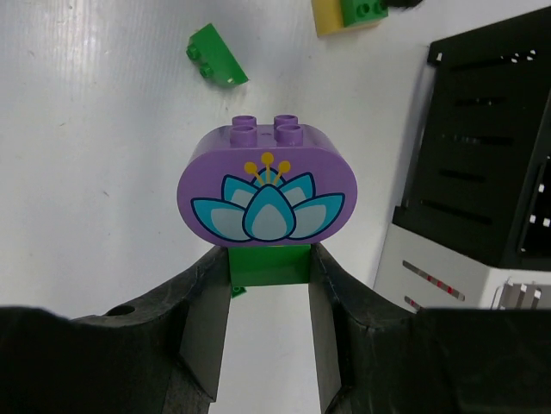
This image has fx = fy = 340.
Prompt: which is longer irl, the small green brick @ (207, 51) or the purple lego @ (274, 185)
Response: The purple lego

Prompt: Picture-wise, is the small green brick @ (207, 51) up or down from the purple lego @ (274, 185)?
Response: Up

Prompt: quick depth q: does the small green brick @ (207, 51) need to go farther from the cam or closer to the cam to get to the purple lego @ (274, 185)?
Response: Closer

